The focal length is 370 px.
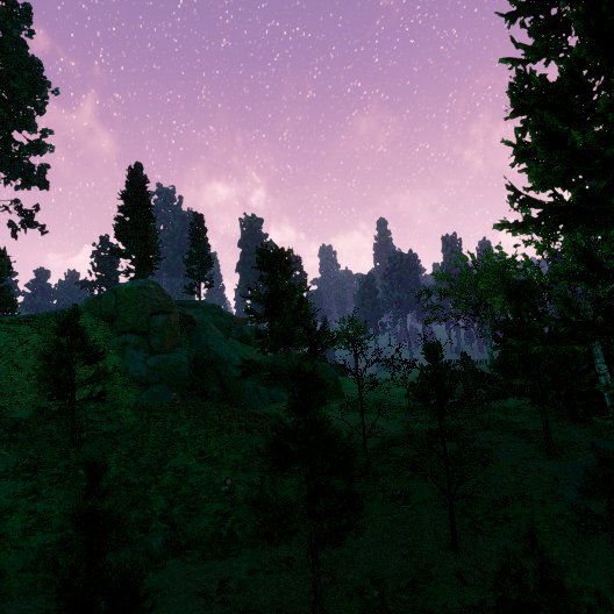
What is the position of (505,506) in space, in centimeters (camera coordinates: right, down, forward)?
(775, 779, 1428)

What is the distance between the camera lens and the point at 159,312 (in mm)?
32595

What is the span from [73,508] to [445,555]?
443 inches

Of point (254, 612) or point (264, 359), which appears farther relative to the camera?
point (264, 359)

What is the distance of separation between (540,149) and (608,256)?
568cm

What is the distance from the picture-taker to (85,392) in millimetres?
26678

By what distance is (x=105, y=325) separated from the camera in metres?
31.9

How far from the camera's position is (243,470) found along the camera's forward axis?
1672 centimetres

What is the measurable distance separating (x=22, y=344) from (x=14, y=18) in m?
45.2

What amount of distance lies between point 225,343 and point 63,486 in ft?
68.1

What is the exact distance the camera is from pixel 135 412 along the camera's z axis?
2226 centimetres

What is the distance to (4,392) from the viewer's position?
2472 cm

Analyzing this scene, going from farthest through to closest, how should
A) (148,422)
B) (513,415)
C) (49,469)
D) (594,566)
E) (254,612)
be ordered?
(513,415), (148,422), (49,469), (594,566), (254,612)

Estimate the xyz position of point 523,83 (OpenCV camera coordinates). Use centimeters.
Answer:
(695, -715, 1176)

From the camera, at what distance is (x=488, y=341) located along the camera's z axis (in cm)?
4429

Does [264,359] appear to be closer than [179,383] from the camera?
No

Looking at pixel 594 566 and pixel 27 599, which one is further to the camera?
pixel 594 566

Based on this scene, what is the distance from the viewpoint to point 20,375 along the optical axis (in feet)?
86.2

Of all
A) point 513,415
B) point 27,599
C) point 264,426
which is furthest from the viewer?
point 513,415

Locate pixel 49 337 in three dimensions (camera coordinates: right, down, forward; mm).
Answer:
(-19832, 2407, 29242)

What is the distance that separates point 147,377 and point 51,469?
1412 cm

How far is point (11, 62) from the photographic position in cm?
4755

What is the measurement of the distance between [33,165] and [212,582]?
52.1 meters
